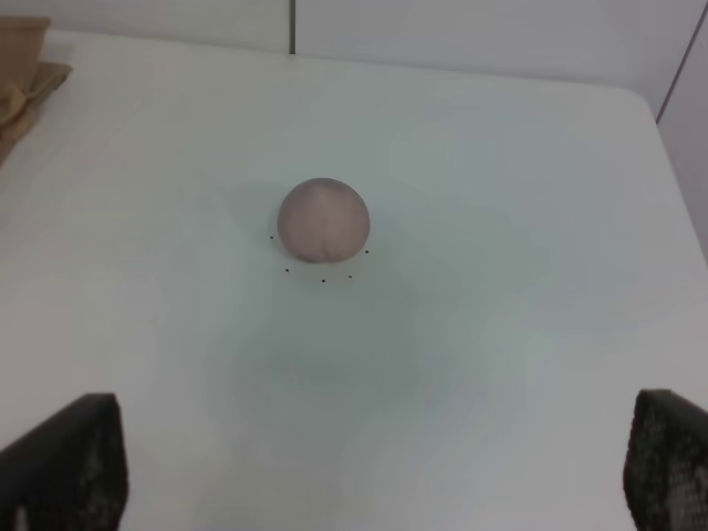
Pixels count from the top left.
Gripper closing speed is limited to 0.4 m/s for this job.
Camera distance of the spot at x=321, y=221? (in mm)
=> 480
How far from the spot at pixel x=143, y=294 is the spot at x=321, y=221? (in mm)
=> 137
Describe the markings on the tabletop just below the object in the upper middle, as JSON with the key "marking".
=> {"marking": "small dark dots"}
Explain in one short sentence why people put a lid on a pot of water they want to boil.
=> A lid traps heat so the water boils faster.
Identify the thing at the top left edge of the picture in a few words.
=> part of something brown and papery, maybe a bag
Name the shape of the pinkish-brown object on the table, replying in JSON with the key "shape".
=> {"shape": "round"}
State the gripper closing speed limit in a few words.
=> 0.4 m/s
